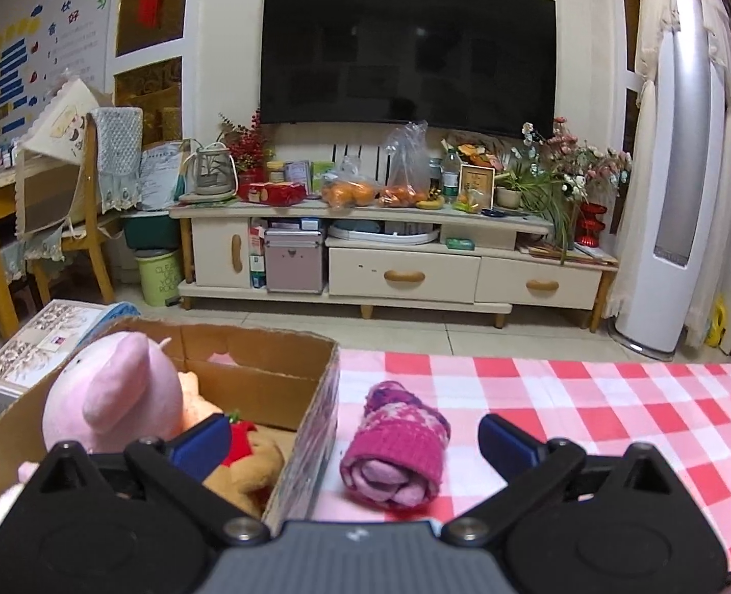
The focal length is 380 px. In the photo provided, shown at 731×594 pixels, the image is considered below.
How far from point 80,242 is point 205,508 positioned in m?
1.55

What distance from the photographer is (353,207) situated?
1252 mm

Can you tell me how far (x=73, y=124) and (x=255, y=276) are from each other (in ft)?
3.12

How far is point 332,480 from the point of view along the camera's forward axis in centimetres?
27.2

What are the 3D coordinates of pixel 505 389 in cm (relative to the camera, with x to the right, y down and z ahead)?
(15.3, 9.8, 38.8)

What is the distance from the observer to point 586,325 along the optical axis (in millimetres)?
1428

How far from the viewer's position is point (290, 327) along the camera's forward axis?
4.425ft

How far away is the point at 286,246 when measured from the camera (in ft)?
4.21

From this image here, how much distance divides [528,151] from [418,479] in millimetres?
1453

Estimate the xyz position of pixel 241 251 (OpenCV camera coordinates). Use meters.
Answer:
(-0.448, -0.169, 1.328)

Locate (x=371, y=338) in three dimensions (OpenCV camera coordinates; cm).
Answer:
(2.1, 14.2, 130.3)

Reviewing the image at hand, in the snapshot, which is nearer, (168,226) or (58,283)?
(168,226)

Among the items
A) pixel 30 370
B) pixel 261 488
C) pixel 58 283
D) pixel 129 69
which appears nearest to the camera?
pixel 261 488

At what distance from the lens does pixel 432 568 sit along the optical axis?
0.150ft

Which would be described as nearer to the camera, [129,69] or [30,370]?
[30,370]

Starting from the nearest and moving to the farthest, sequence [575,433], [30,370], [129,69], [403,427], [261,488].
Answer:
[261,488] → [403,427] → [575,433] → [30,370] → [129,69]

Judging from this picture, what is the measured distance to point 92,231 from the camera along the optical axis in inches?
45.59

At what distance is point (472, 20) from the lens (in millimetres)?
1155

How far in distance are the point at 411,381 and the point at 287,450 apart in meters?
0.16

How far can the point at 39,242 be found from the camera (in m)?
1.09

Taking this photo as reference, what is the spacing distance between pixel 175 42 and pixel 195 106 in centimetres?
35.9

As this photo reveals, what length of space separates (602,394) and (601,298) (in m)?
1.18
